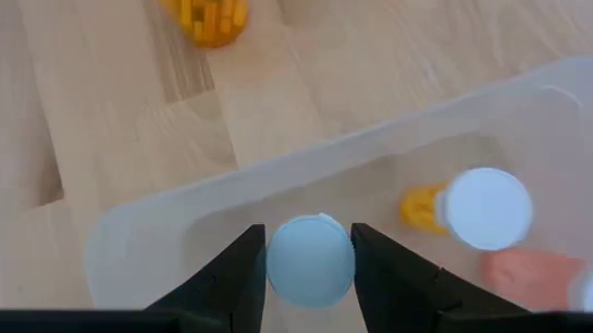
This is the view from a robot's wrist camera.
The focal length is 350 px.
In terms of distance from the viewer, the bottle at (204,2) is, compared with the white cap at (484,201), farther.
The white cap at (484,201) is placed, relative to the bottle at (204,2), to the right in this shot.
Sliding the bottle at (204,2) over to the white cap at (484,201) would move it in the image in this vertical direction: down.
